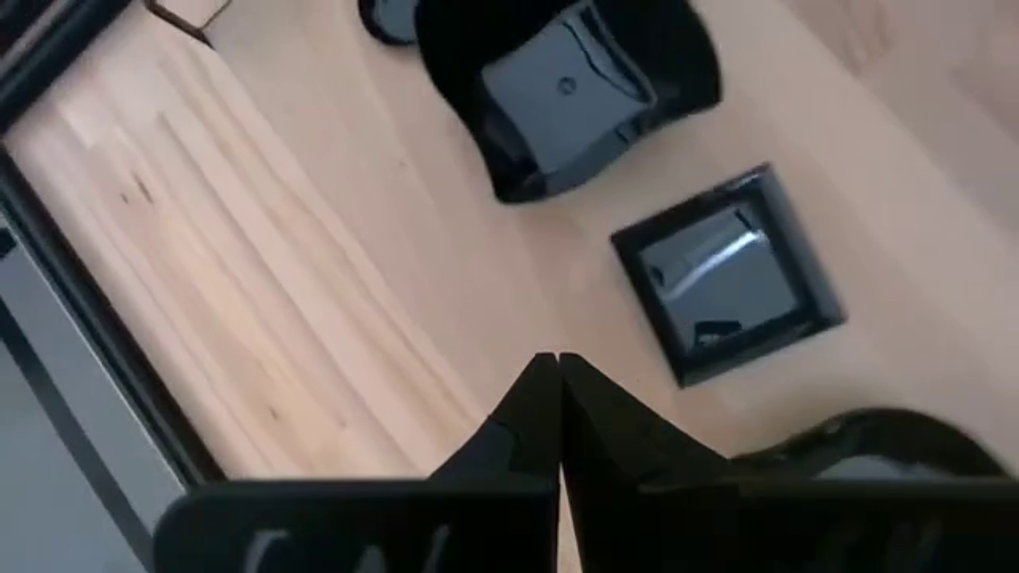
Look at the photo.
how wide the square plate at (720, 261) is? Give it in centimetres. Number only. 6.0
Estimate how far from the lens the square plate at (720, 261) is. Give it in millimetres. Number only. 185
